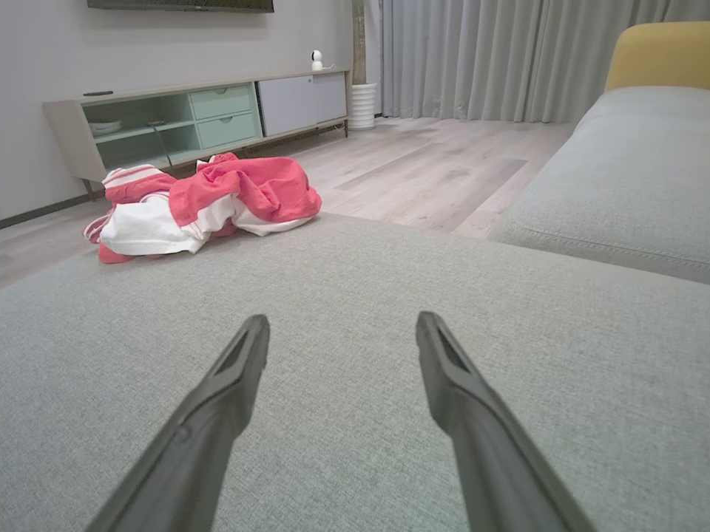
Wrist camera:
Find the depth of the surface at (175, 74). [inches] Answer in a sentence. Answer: The distance from the camera to the surface at (175, 74) is 86.0 inches.
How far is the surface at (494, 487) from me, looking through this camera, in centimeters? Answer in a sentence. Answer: Looking through the camera, the surface at (494, 487) is about 5.9 centimeters away.
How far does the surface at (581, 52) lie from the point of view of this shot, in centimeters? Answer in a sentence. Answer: The camera sees the surface at (581, 52) at a depth of 298.8 centimeters.
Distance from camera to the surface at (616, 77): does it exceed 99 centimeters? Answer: yes
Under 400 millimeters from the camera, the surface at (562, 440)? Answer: yes
